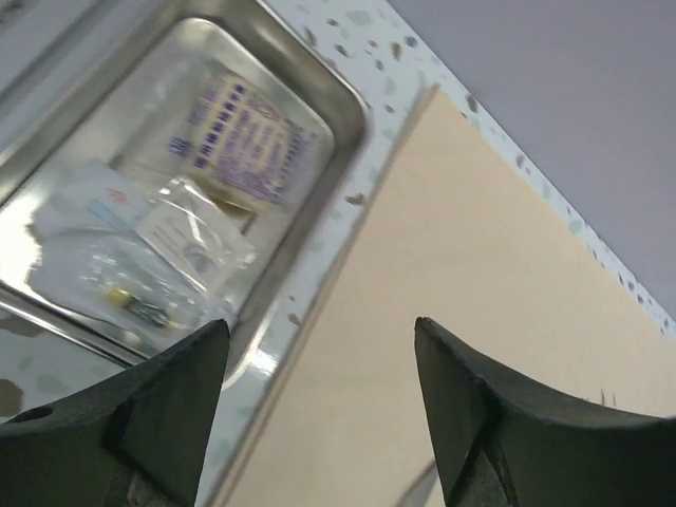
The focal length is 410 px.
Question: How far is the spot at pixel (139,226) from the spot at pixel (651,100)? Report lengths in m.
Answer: The distance is about 0.446 meters.

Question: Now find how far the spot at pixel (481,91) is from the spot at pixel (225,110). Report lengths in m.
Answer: Around 0.299 meters.

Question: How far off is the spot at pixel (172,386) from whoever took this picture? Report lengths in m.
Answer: 0.097 meters or so.

